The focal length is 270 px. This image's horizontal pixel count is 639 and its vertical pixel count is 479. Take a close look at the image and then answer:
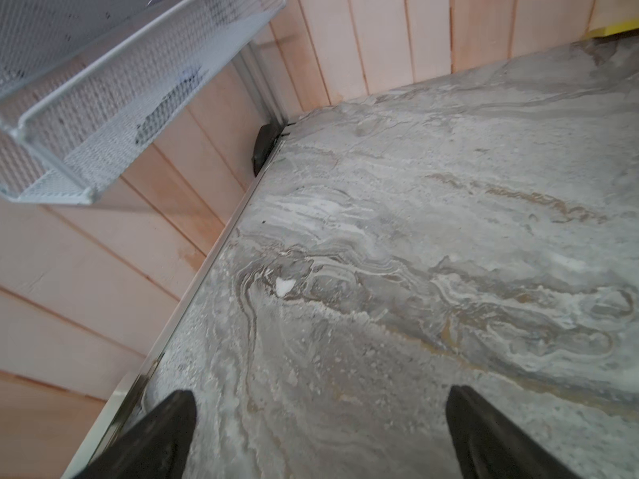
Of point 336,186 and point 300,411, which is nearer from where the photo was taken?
point 300,411

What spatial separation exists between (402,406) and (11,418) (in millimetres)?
316

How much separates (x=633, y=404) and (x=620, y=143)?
0.178 meters

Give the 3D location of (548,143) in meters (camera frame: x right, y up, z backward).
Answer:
(0.191, 0.075, -0.223)

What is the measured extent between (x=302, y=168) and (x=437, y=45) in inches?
9.15

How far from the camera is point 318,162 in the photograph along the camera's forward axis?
0.344 m

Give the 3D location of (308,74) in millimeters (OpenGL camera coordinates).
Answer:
(-17, 245, -432)

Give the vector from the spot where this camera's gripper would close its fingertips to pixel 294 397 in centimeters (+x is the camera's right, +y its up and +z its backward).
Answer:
(-1.7, -4.6, -8.1)

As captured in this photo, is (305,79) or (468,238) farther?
(305,79)

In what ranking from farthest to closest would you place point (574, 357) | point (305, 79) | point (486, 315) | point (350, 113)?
point (305, 79) → point (350, 113) → point (486, 315) → point (574, 357)

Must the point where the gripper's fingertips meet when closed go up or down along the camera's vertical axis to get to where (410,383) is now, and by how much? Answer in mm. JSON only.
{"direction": "down", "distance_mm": 27}

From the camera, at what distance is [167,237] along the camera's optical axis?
1.096 feet

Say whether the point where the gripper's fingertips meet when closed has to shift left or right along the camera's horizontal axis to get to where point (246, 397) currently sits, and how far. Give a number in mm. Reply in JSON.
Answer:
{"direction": "left", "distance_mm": 52}

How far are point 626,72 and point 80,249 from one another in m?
0.527

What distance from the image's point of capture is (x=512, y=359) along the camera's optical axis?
14.3 cm

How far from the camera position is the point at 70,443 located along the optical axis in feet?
0.815

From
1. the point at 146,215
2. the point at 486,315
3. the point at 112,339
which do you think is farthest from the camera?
the point at 146,215

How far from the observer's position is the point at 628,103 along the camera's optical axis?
0.713ft

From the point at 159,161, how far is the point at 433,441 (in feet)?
1.202

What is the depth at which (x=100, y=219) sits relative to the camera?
277mm

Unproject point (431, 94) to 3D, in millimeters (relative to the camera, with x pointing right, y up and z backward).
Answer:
(141, 170, -340)

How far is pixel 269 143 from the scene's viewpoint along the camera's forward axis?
0.430 meters

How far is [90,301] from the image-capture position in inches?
10.65

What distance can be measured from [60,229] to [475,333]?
35.0 centimetres

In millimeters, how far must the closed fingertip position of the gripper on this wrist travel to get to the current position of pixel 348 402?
81

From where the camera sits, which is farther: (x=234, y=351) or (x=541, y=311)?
(x=234, y=351)

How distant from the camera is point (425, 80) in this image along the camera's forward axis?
0.385 metres
